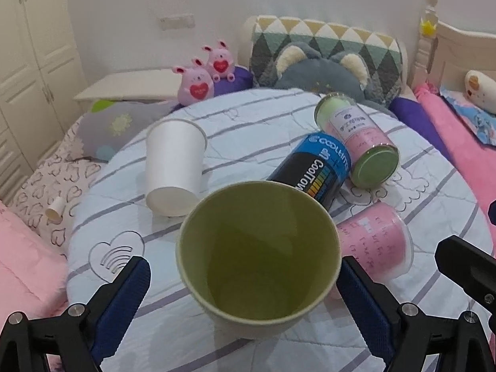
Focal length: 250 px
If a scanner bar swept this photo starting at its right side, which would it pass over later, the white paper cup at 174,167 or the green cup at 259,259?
the white paper cup
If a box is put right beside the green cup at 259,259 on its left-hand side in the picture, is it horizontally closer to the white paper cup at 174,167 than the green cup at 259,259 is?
yes
